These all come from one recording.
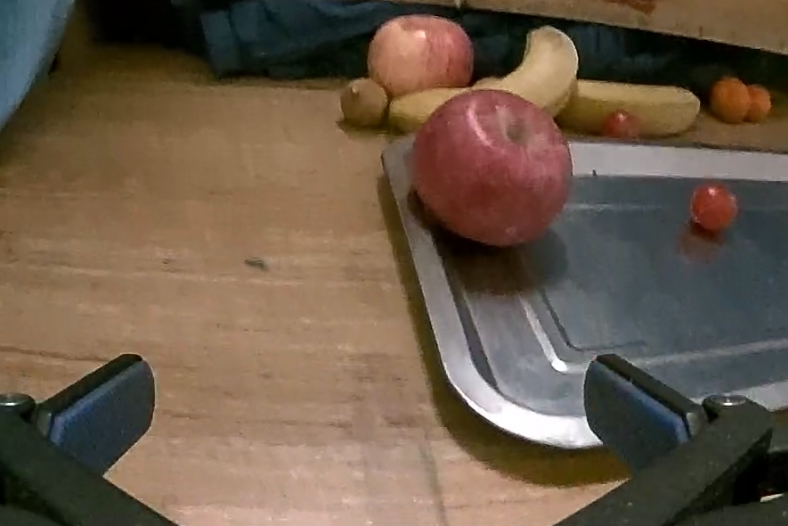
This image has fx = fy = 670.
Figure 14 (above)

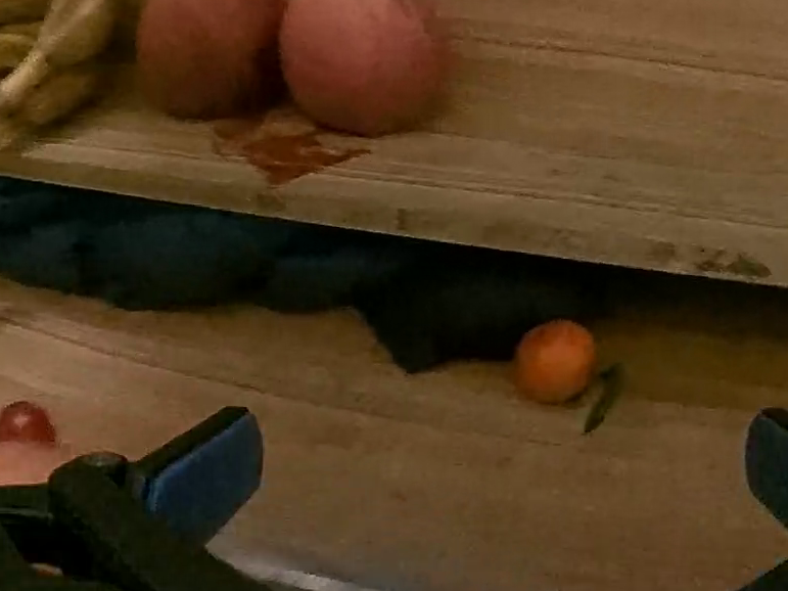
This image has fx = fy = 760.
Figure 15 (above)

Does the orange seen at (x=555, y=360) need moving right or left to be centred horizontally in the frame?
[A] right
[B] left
B

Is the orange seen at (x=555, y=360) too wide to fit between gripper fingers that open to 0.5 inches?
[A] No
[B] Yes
B

